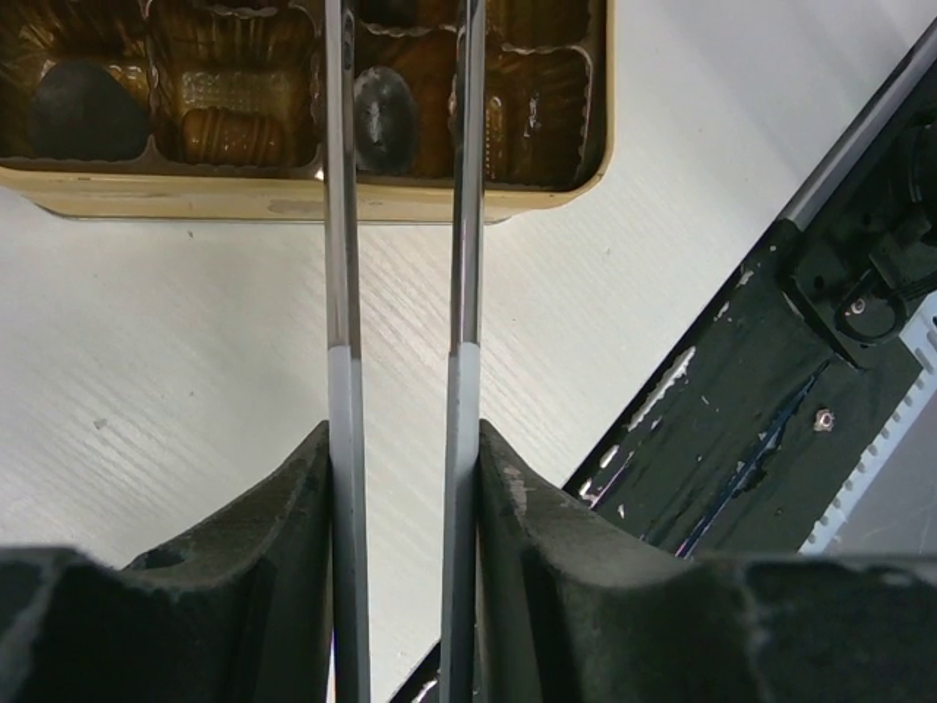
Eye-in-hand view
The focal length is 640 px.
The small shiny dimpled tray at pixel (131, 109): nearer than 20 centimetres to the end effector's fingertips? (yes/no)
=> yes
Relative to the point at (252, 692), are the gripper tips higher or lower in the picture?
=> higher
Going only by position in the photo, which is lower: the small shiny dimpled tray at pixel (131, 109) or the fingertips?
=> the fingertips
